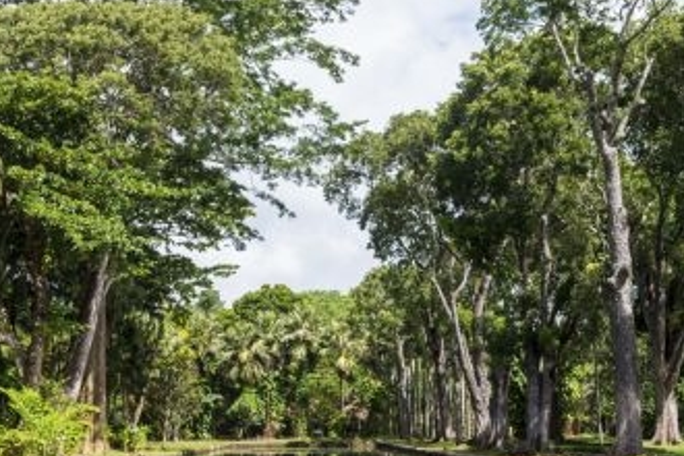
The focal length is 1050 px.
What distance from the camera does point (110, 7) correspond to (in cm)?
2342

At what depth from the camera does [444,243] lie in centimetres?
3632

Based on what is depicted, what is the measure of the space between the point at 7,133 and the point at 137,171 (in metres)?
3.13

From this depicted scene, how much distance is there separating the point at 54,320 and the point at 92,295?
1136 mm

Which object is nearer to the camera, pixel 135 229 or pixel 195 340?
pixel 135 229

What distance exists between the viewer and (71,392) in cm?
2620

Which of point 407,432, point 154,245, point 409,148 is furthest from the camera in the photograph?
point 407,432

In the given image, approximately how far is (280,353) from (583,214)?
37066 mm

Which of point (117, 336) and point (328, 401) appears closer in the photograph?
point (117, 336)

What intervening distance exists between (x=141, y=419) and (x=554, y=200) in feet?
90.5

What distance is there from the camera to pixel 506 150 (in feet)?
93.7

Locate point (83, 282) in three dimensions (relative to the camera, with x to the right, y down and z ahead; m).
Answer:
(-7.17, 1.53, 28.74)

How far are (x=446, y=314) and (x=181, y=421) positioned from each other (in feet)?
73.6

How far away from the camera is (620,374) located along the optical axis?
2380cm

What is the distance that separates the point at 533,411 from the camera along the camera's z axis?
31362 millimetres

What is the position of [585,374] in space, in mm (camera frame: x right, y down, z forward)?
(13582, 8187, 59527)

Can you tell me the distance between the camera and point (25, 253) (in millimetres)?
27017

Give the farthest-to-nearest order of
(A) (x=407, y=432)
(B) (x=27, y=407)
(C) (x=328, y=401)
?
1. (C) (x=328, y=401)
2. (A) (x=407, y=432)
3. (B) (x=27, y=407)

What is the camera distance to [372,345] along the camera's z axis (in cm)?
6390

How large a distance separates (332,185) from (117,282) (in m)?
10.2

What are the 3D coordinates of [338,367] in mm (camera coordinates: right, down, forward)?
(-248, 8819, 66161)

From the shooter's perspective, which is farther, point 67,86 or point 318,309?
point 318,309

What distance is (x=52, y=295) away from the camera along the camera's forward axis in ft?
101
